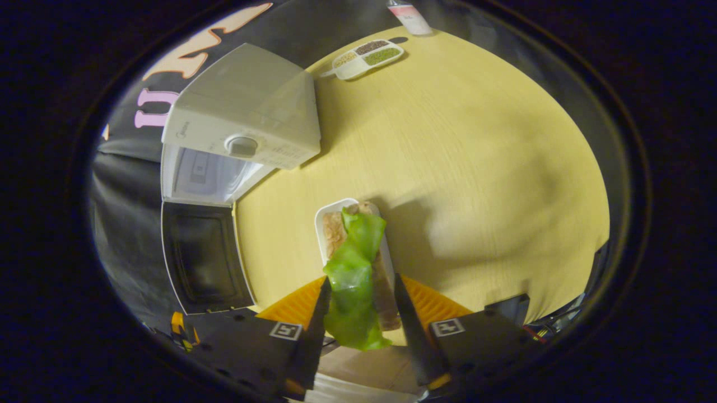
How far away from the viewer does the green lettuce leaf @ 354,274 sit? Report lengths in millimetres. 105 mm
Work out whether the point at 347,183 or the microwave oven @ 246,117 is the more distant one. The point at 347,183
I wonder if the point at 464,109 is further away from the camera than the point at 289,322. Yep
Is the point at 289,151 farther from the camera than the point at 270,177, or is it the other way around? The point at 270,177
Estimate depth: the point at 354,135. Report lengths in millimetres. 267 mm
